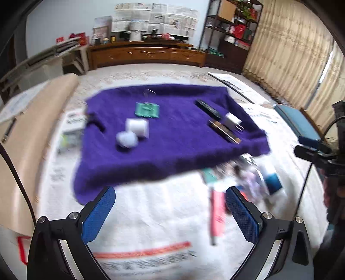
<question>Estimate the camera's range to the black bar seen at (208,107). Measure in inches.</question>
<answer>11.8 inches from the camera.</answer>
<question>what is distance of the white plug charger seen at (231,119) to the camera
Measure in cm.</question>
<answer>Depth: 26.1 centimetres.</answer>
